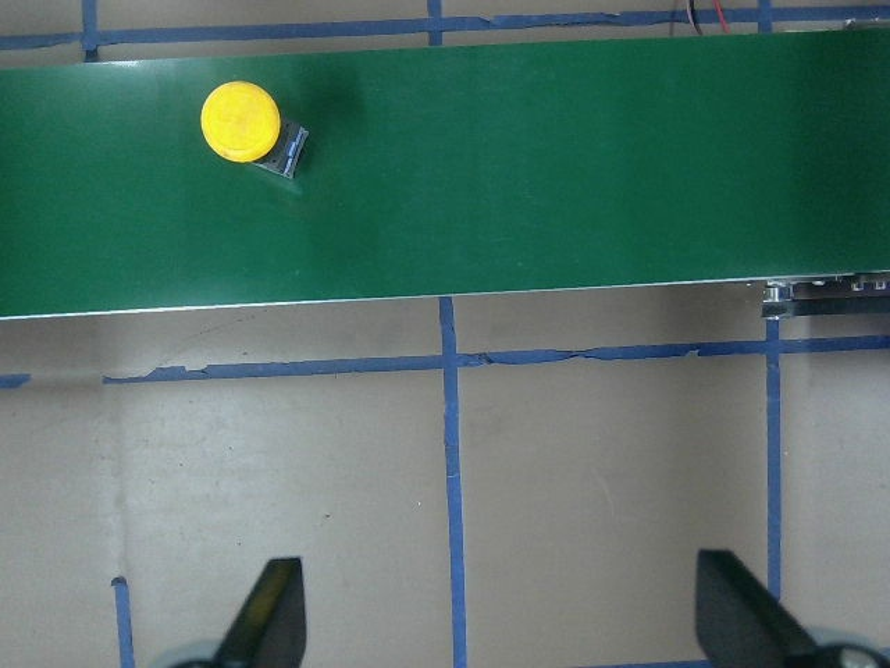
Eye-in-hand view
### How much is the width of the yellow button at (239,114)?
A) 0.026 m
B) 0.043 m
B

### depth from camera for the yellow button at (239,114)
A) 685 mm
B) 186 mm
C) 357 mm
C

